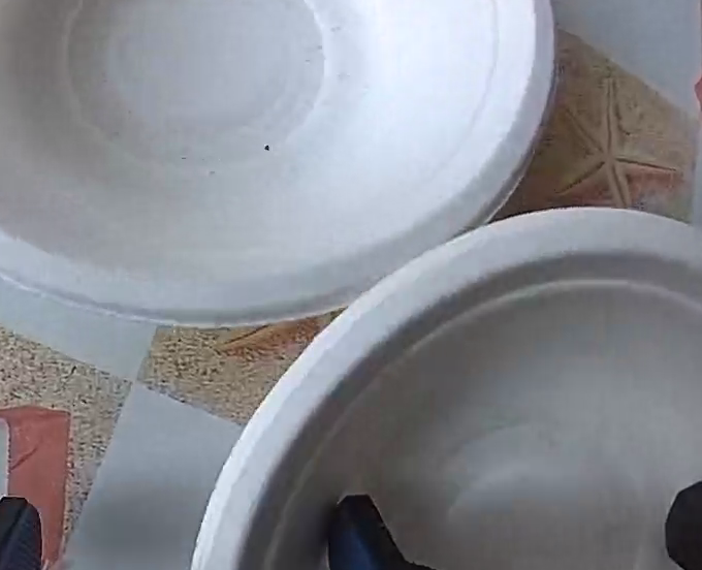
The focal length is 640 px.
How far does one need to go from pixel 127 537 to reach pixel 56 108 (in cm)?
9.3

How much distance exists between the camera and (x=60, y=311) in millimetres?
121

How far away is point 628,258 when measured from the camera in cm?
10.4

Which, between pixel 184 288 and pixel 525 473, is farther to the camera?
pixel 525 473

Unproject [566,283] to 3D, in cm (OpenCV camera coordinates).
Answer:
(3.8, -0.1, 10.6)

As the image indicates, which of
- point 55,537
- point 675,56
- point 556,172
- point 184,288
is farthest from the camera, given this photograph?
point 675,56

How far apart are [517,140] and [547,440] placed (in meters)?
0.07

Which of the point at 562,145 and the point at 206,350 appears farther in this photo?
the point at 562,145

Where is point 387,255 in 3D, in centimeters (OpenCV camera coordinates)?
(0.5, -0.4, 9.4)

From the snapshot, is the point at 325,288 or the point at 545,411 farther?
the point at 545,411

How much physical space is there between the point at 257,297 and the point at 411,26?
72 mm

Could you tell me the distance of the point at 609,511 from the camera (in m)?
0.14

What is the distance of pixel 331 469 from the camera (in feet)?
0.34

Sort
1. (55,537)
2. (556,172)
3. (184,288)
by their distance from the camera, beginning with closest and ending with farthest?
(184,288) < (55,537) < (556,172)

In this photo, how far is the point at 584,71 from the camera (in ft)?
0.53

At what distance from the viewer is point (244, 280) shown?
0.287 feet

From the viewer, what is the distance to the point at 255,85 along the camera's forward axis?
137 millimetres

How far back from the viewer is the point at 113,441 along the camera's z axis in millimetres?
120

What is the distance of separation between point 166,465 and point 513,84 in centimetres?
9.9

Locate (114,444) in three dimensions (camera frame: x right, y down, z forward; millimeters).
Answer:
(-48, 33, 120)

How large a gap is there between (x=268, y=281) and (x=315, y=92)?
6.8cm

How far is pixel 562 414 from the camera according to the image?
131 mm
